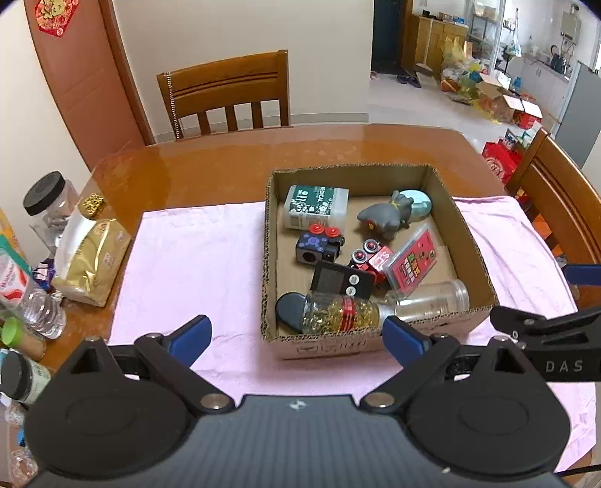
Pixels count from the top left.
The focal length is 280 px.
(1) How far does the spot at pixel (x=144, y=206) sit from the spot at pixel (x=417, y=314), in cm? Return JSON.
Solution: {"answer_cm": 47.8}
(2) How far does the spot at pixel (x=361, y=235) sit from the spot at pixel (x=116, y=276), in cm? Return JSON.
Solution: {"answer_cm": 37.8}
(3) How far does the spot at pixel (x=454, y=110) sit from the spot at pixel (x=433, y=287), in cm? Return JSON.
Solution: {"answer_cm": 290.5}
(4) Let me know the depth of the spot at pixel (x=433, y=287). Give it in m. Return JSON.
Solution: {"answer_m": 0.277}
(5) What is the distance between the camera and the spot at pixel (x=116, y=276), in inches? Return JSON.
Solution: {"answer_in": 14.7}
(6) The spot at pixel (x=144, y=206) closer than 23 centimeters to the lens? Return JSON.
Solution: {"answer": false}
